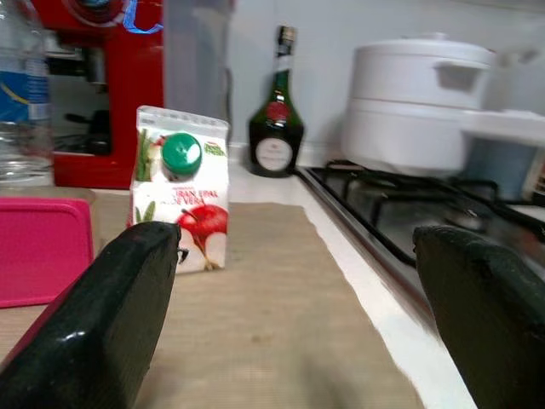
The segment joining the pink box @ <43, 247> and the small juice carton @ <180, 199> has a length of 84 mm.
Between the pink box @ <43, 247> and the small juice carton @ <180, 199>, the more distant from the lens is the small juice carton.
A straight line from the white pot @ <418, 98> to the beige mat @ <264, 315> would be 357 mm long.
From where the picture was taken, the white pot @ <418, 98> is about 439 mm away.
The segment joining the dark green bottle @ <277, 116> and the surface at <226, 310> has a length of 402 mm.
